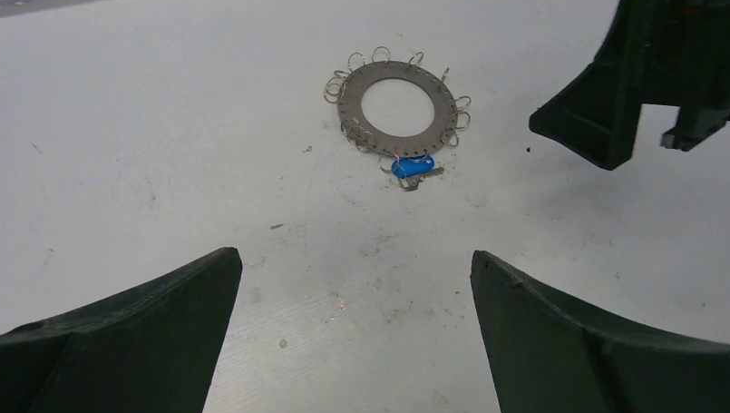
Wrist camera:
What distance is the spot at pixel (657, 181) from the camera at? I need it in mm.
448
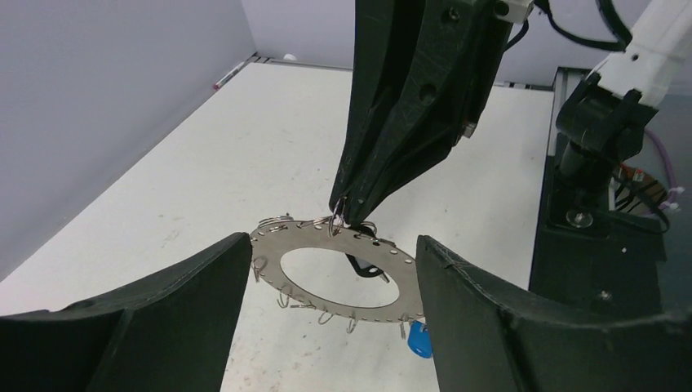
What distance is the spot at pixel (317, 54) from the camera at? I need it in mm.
905
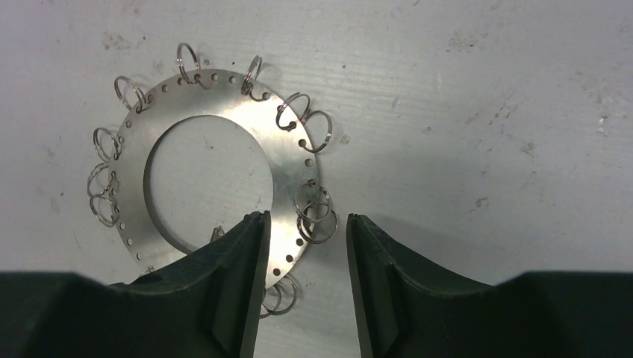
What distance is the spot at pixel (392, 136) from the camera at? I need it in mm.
172
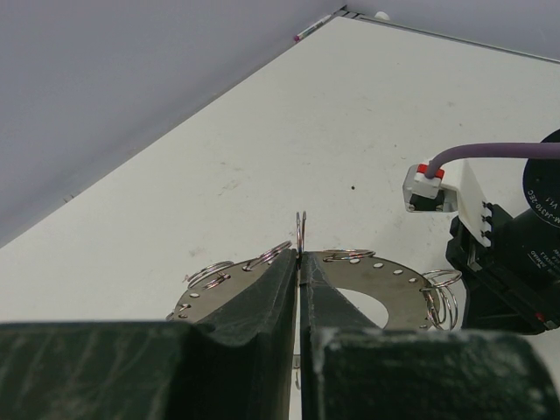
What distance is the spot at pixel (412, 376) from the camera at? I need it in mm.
29
